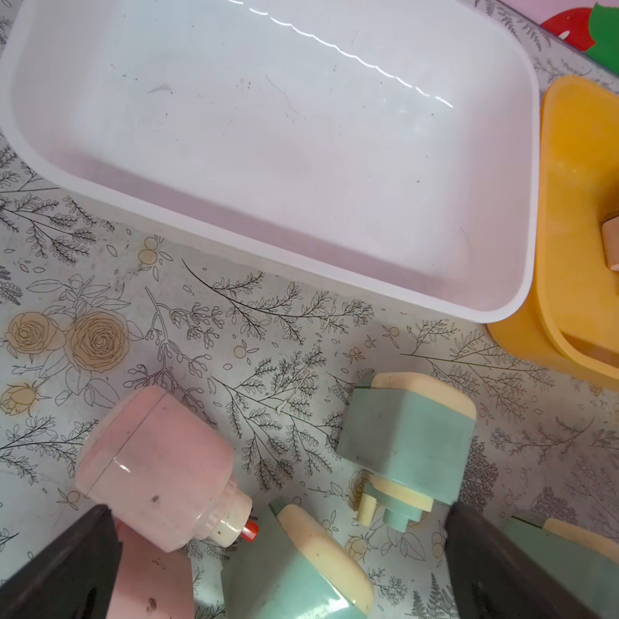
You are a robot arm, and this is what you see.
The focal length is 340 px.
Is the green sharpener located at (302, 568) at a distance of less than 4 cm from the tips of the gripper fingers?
No
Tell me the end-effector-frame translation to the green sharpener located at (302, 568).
0.8 cm to the right, 9.1 cm down, 3.8 cm forward
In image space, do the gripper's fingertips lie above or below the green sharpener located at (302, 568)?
Above
